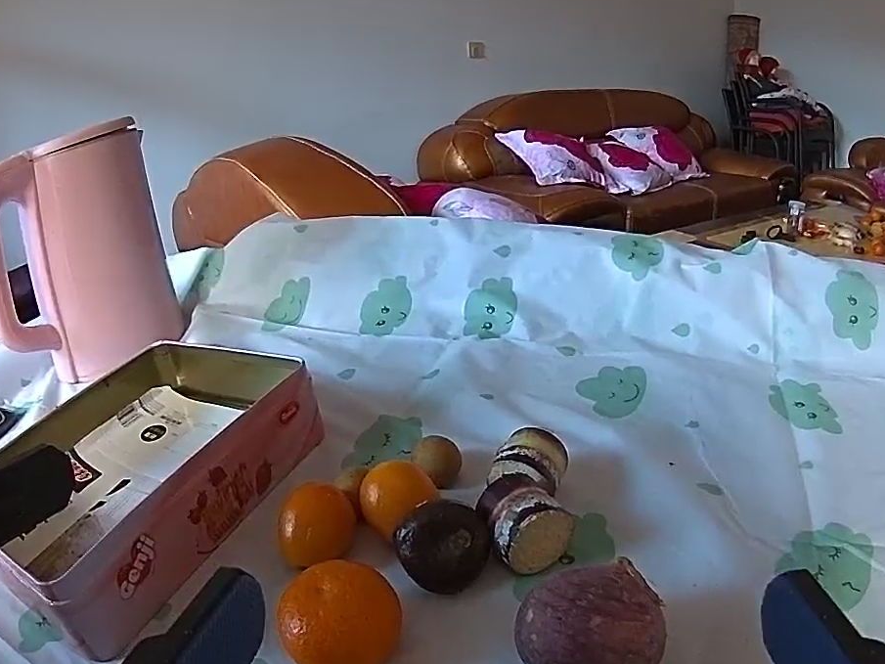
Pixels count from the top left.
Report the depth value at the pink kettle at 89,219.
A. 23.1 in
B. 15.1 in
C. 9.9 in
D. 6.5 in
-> B.
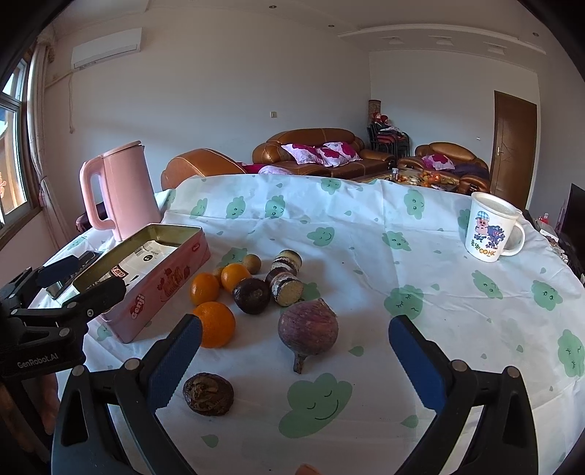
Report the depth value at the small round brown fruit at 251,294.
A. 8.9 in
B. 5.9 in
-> A.
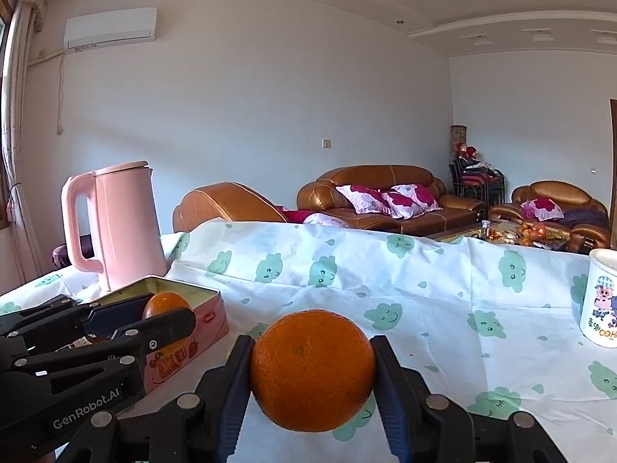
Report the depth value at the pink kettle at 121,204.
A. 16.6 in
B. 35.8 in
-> A.
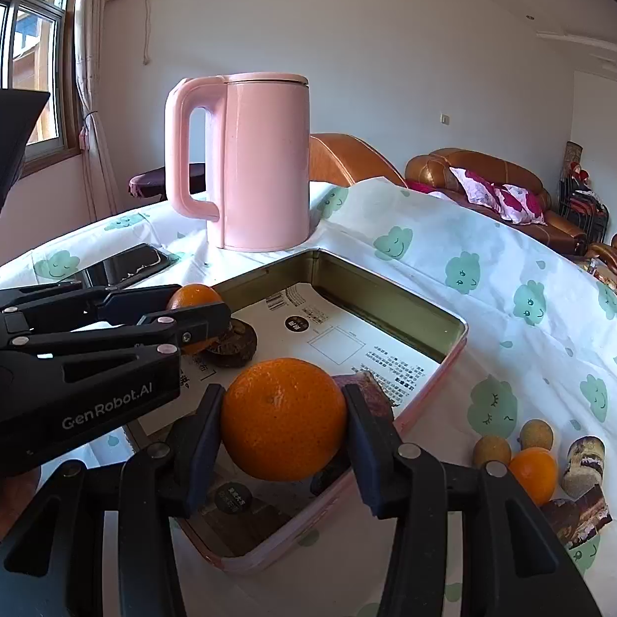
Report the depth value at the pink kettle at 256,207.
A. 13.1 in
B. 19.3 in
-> A.
